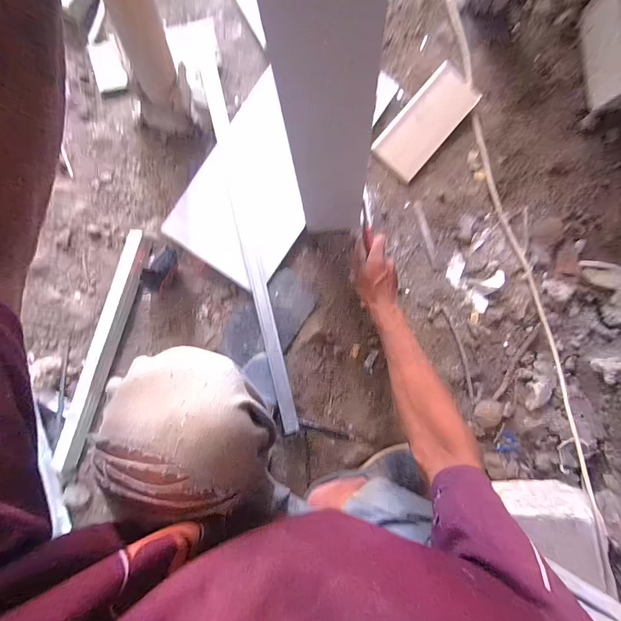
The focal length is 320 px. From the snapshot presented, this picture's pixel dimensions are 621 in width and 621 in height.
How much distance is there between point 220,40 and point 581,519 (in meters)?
1.021

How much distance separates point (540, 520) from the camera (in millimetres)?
482

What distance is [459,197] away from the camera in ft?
2.127

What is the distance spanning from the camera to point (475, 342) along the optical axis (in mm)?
642

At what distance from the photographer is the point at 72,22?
0.604 m

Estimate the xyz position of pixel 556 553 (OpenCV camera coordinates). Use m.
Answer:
(0.361, 0.357, 0.463)

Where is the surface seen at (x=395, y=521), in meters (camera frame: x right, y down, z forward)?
(0.120, 0.298, 0.446)

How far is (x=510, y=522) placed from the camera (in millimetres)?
281

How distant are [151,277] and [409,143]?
1.824ft

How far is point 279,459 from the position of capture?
2.081 ft

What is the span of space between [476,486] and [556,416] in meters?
0.474

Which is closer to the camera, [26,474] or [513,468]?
[26,474]

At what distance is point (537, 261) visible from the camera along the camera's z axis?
2.136ft

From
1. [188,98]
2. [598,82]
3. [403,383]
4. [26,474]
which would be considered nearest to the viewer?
[26,474]

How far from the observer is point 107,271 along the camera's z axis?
0.607 metres

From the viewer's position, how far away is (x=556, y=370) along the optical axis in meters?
0.638

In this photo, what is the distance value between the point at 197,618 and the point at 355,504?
0.414 m

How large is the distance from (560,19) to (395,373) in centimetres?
82.5

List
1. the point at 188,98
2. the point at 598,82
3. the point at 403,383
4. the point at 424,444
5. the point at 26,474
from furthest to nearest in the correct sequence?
the point at 598,82 > the point at 188,98 > the point at 403,383 > the point at 424,444 > the point at 26,474

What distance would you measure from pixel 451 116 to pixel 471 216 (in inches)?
7.99

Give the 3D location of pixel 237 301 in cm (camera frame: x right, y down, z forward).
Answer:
(-14.2, -1.8, 61.8)

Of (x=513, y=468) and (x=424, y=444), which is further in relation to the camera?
(x=513, y=468)

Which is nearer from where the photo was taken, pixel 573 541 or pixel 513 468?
pixel 573 541
